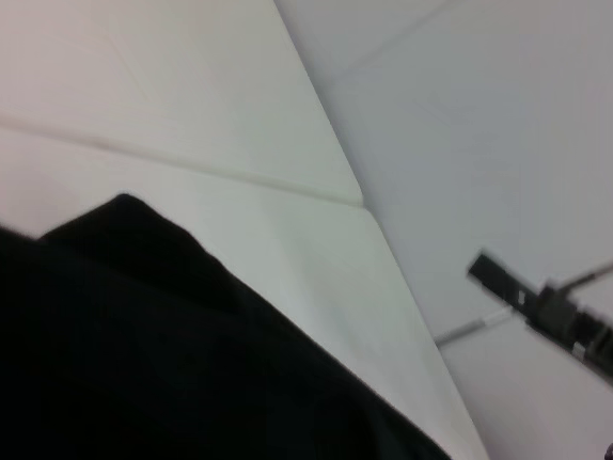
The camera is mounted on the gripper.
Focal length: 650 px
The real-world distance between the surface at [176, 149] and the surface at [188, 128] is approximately 0.039 m.
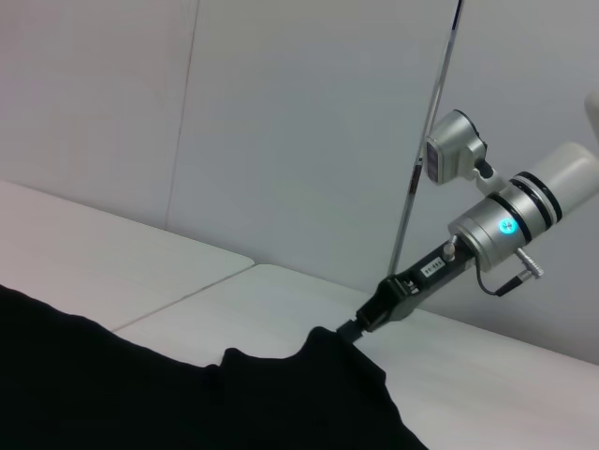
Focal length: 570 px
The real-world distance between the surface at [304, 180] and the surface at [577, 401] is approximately 0.454 m.
